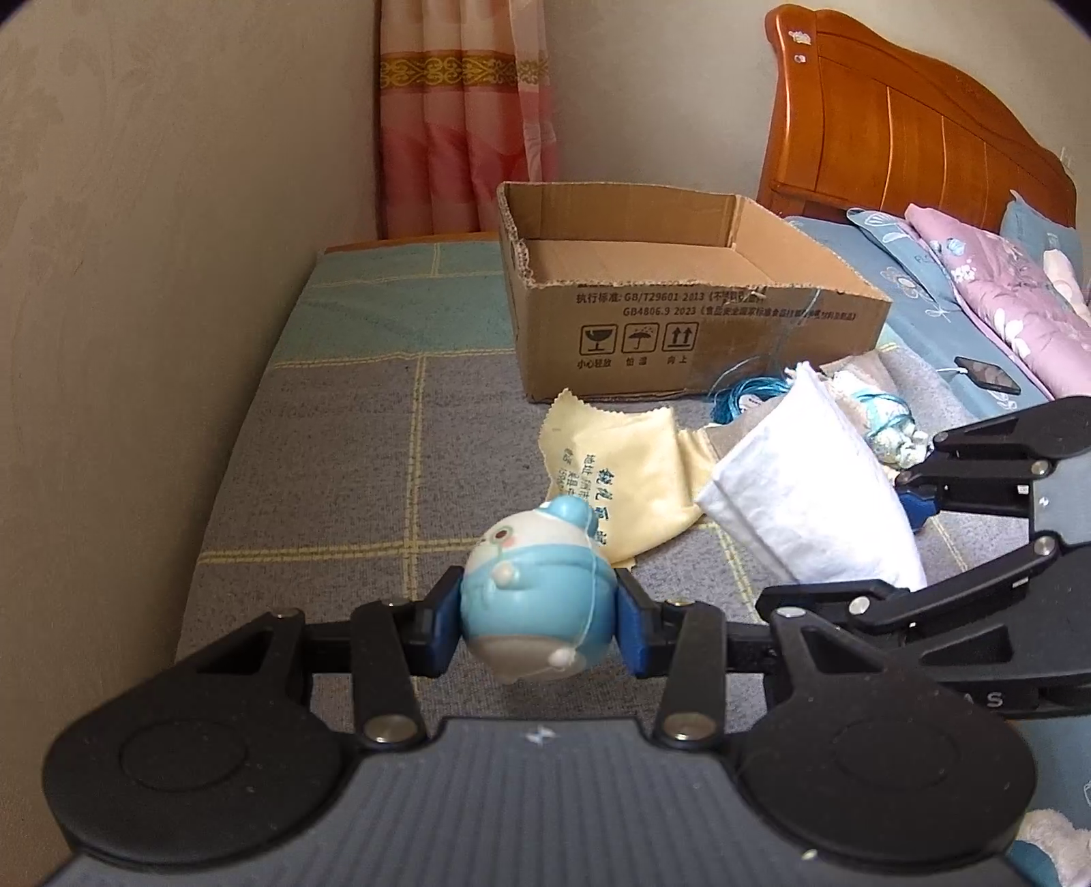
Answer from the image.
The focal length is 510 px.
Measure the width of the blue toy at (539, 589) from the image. 1.6 inches
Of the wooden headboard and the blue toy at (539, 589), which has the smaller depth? The blue toy
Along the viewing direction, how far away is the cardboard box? 9.8 inches
